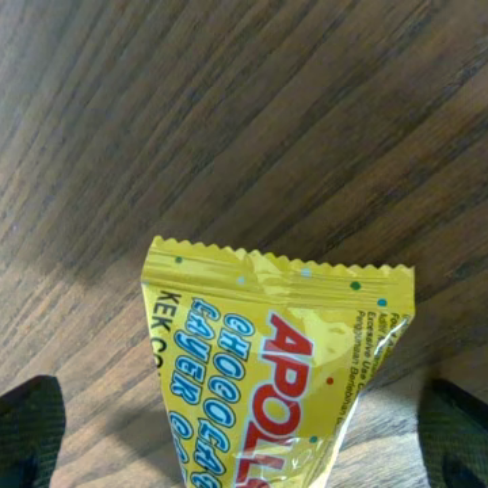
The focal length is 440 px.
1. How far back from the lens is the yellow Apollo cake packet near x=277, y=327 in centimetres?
I'd estimate 8 cm.
